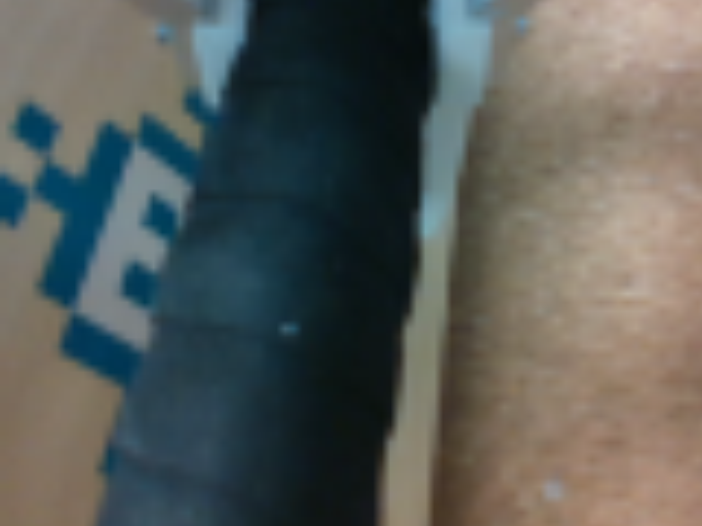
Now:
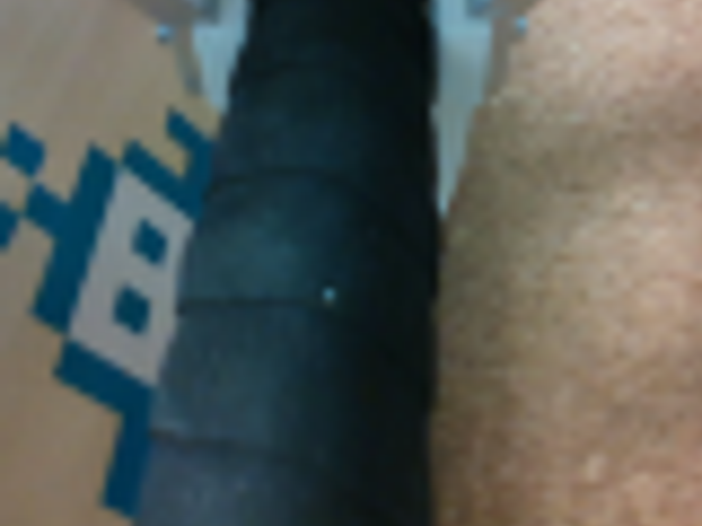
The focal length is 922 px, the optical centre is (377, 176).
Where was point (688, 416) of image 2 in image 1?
out of view
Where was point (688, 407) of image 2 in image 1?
out of view
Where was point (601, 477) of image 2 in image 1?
out of view
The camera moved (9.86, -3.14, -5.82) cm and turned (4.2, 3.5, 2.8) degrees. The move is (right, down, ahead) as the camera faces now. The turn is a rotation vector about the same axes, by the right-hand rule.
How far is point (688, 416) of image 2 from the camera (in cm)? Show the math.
Same point in image 1: out of view, so can't triangulate
Depth by eye: about 23.8 cm
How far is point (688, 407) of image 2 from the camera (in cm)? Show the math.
Same point in image 1: out of view, so can't triangulate
Depth by eye: about 23.9 cm
